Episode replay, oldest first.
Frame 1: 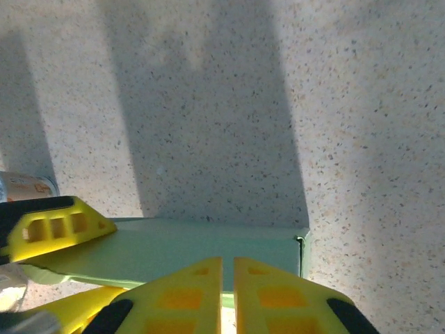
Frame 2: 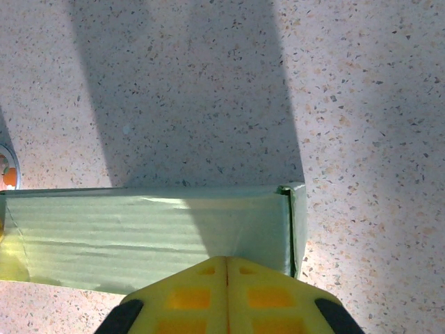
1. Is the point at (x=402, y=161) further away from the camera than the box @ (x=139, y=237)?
Yes
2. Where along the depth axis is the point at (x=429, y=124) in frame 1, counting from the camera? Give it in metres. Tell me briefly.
It's about 0.213 metres away.
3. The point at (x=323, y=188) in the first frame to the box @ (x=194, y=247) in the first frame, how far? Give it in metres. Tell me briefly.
Roughly 0.138 metres in a straight line.
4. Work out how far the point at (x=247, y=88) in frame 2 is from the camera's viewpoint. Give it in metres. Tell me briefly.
Roughly 0.200 metres from the viewpoint.
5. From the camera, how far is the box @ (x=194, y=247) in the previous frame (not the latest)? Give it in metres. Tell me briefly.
I'd say 0.140 metres.
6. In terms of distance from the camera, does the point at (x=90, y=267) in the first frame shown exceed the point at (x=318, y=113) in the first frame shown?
No
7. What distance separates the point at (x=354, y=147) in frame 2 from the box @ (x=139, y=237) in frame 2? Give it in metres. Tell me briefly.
I'd say 0.142 metres.
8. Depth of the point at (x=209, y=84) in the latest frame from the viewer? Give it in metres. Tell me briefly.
Around 0.211 metres.
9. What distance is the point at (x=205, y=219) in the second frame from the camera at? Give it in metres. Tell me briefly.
It's about 0.099 metres away.
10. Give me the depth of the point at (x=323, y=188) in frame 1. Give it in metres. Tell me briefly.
0.232 metres from the camera.
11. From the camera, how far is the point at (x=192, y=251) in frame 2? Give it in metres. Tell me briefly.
Approximately 0.101 metres.
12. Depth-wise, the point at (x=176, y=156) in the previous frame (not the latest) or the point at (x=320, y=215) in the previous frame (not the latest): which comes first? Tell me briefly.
The point at (x=320, y=215) in the previous frame (not the latest) is nearer.
